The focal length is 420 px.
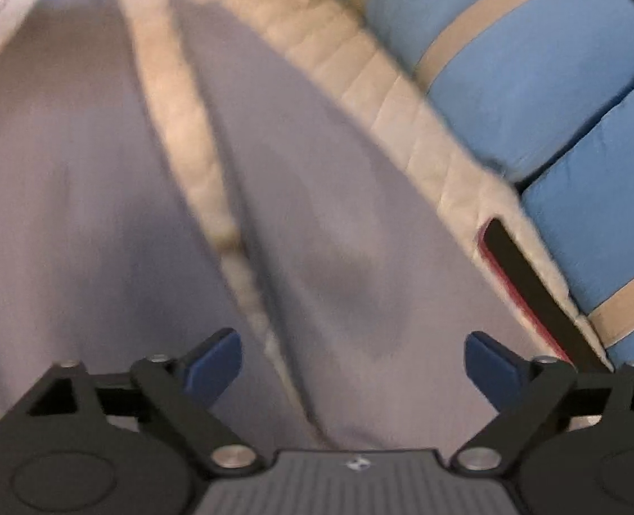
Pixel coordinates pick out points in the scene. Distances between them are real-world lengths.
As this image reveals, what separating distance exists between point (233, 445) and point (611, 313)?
16.54 inches

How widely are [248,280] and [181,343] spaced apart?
0.064 meters

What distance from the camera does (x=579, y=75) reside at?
0.386 meters

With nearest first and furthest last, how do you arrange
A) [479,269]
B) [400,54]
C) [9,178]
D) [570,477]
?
1. [570,477]
2. [9,178]
3. [479,269]
4. [400,54]

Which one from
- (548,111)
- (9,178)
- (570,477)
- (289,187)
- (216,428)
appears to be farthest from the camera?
(548,111)

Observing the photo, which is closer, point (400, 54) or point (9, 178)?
point (9, 178)

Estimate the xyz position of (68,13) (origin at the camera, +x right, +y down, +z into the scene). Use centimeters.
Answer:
(-25.0, -23.0, 29.9)

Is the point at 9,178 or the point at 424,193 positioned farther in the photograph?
the point at 424,193

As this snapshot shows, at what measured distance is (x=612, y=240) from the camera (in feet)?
1.137

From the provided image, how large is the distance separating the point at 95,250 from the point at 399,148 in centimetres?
30.7

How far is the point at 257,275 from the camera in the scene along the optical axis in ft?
0.808

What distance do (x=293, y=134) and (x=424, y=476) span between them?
320mm

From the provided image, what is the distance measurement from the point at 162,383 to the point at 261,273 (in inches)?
6.63

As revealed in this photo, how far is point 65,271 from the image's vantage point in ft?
0.574

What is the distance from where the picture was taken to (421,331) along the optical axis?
0.885 feet

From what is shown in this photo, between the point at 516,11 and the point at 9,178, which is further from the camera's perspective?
the point at 516,11

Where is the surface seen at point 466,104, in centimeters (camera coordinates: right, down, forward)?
(18.4, -19.0, 46.9)

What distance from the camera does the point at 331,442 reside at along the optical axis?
7.90 inches

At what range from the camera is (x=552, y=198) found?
40.7 centimetres

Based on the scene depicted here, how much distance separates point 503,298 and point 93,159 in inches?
13.23

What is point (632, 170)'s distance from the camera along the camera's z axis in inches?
13.10

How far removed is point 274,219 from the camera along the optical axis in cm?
27.5

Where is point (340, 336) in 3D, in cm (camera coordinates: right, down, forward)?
(1.4, 4.7, 24.4)
